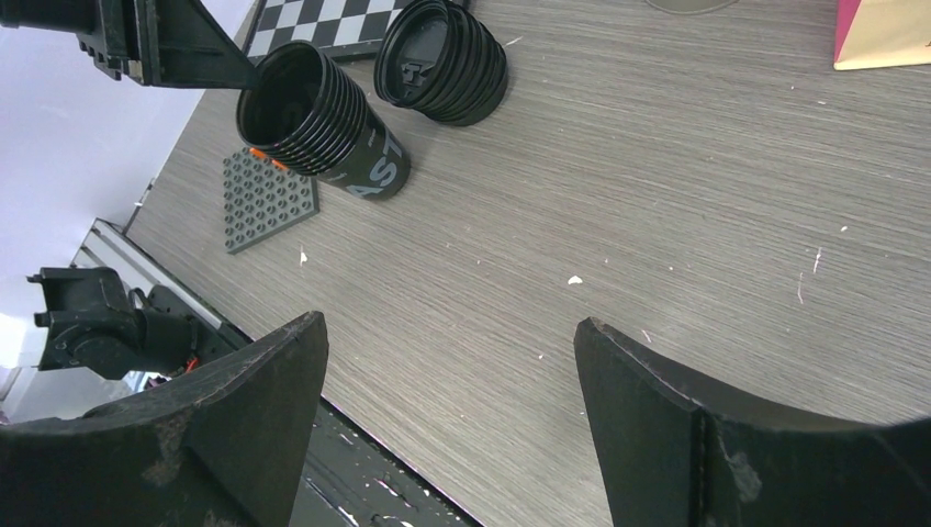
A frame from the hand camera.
Input: How far away along the pointing direction is the grey baseplate at [269, 197] from the gripper fingertips? Tell me briefly.
Output: Estimated 316 millimetres.
Input: How far left/right must the TCP travel to sit in line with the grey baseplate at [269, 197]? Tell me briefly.
Output: Best guess: 206 millimetres left.
